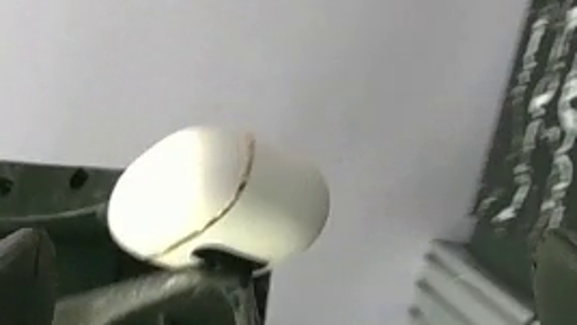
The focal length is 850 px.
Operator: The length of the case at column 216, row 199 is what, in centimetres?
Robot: 5.5
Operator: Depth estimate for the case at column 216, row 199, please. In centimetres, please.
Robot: 18.4
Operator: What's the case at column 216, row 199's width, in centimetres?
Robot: 2.7
